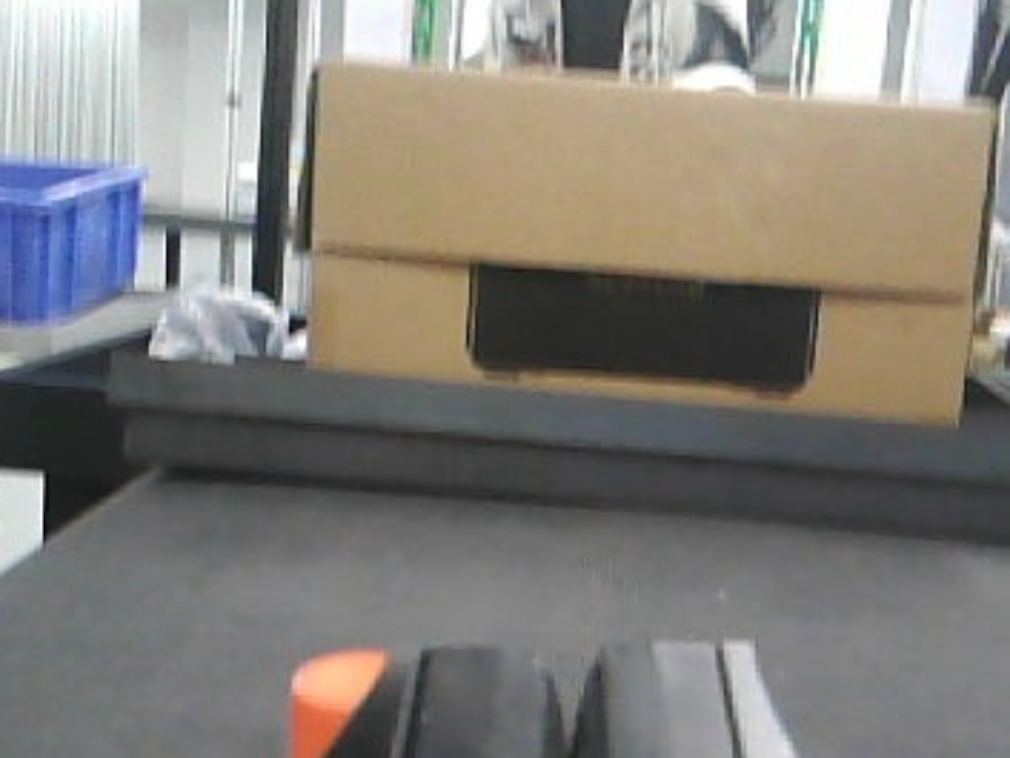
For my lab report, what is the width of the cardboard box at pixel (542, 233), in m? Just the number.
0.210

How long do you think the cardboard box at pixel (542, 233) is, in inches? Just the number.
18.0

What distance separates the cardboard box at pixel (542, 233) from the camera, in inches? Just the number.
38.4

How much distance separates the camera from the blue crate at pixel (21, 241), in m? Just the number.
1.609

